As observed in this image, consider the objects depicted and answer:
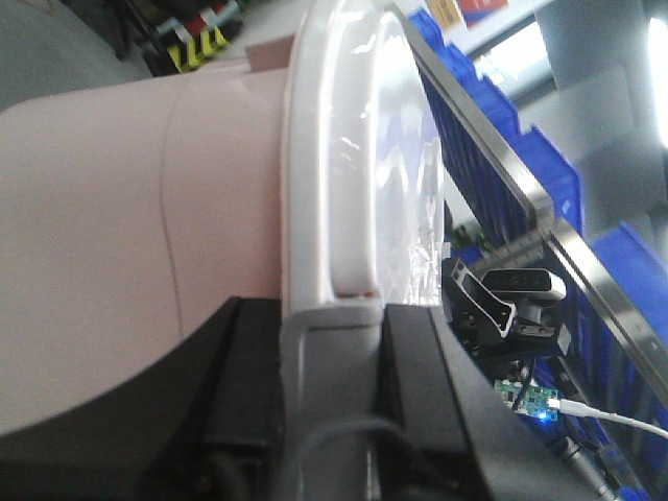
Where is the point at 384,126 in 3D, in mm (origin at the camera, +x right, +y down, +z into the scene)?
(16, -26, 134)

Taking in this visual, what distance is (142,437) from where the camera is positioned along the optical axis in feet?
0.211

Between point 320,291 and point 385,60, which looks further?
point 385,60

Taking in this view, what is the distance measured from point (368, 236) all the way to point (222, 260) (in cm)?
4.0

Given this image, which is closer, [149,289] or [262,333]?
[262,333]

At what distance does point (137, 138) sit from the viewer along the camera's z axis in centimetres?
14.0

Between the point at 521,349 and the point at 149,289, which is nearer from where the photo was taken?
the point at 149,289

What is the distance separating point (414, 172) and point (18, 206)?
0.123 meters

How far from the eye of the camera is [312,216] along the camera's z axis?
10.2 cm

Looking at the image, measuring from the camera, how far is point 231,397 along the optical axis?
0.083m

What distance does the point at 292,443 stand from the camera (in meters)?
0.093

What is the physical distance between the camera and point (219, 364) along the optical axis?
8.8 centimetres

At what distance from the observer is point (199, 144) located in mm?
129

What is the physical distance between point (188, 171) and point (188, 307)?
1.33 inches

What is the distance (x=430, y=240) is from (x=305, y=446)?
0.132 m

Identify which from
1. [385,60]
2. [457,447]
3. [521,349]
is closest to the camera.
[457,447]

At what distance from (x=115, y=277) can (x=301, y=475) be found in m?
0.072

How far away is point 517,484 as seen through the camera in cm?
6.4

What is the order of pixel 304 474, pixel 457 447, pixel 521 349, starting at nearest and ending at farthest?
pixel 457 447
pixel 304 474
pixel 521 349

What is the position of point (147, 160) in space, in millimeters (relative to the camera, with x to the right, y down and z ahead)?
(-46, -18, 136)

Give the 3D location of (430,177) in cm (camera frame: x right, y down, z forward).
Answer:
(4.4, -2.0, 21.0)

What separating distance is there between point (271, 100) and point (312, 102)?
2.3 centimetres

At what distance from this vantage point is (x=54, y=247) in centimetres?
14.3
